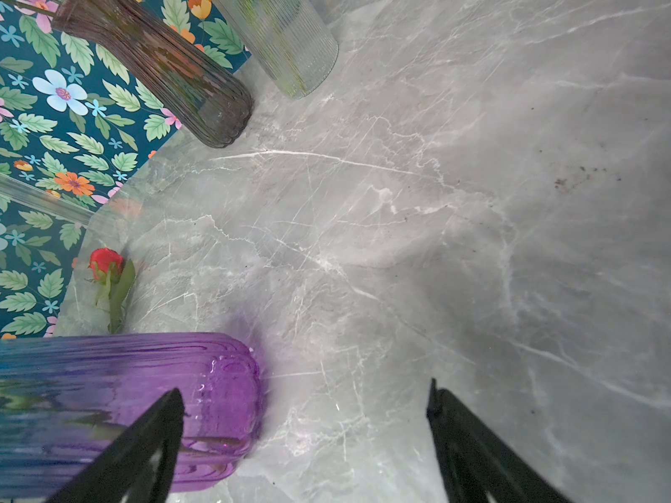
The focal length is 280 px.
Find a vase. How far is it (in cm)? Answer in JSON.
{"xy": [195, 88], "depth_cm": 36.4}
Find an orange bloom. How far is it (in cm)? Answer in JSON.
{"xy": [72, 182], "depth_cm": 74.9}
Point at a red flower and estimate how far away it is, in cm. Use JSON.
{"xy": [102, 257], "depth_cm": 49.5}
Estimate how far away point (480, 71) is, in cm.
21.7
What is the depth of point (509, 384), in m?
0.14
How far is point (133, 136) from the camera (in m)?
0.66
